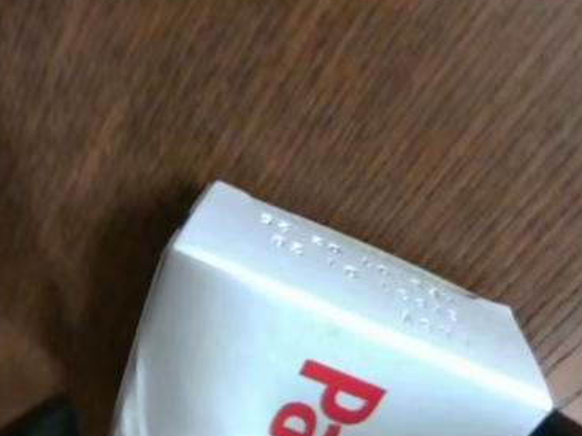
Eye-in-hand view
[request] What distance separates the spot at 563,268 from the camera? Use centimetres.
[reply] ~8.4 centimetres
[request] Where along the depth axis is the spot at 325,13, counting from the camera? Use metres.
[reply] ~0.074 metres
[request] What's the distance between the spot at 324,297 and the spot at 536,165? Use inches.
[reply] ~1.6 inches
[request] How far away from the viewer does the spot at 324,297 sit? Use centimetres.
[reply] ~6.2 centimetres
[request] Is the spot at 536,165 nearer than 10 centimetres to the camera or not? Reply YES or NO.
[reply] YES
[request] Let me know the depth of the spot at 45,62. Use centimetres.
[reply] ~8.2 centimetres
